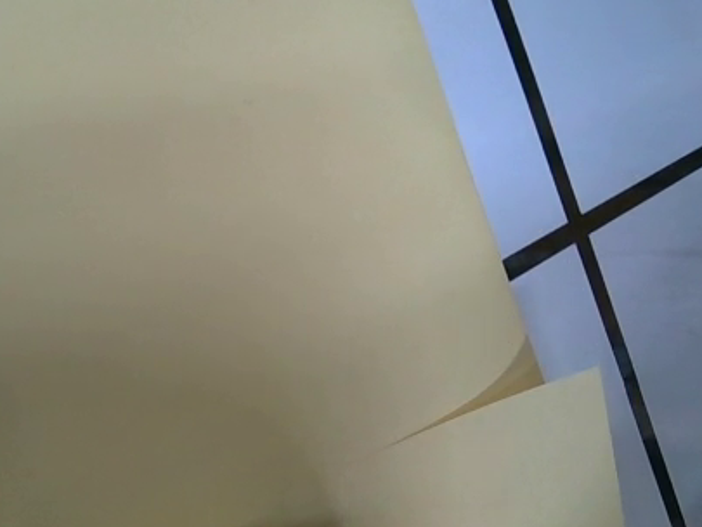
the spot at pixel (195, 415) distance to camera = 3.5in
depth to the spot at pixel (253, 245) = 3.7in
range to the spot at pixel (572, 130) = 5.1in
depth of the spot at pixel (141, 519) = 3.3in
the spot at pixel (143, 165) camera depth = 3.5in
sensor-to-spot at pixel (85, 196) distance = 3.3in
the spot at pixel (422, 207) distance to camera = 4.3in
